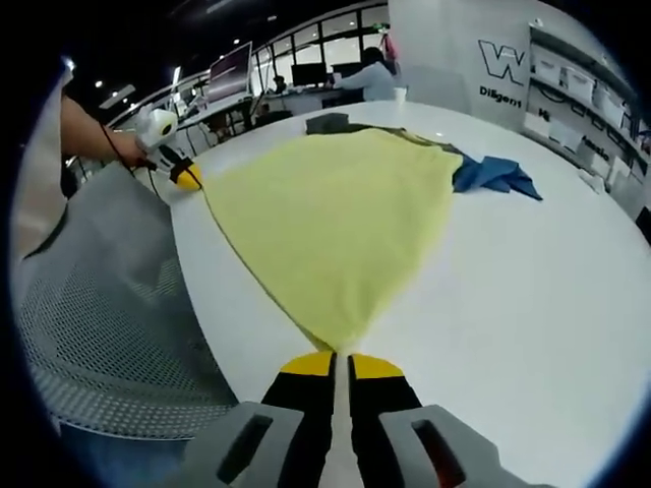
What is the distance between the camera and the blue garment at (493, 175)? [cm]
around 24.3 centimetres

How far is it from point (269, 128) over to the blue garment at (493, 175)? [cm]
around 64.6 centimetres

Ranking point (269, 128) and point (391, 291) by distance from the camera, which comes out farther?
point (269, 128)

